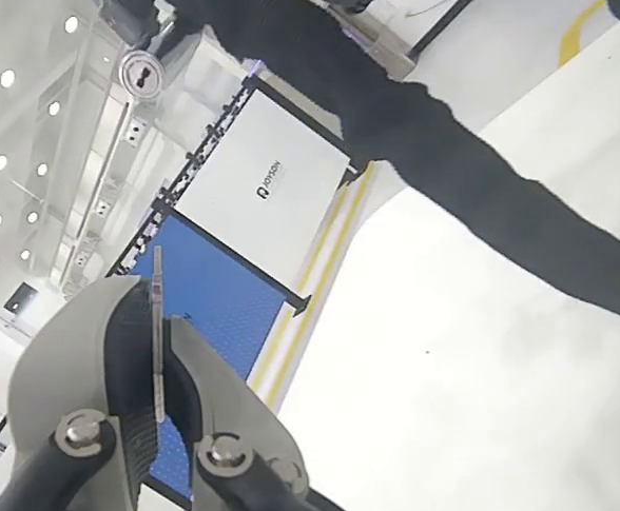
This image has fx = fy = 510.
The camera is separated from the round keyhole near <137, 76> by 7.0 inches.
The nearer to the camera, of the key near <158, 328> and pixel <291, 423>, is the key near <158, 328>.
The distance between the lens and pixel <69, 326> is 4.1 inches.
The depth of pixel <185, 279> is 115.7 inches.
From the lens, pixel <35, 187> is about 254.7 inches away.
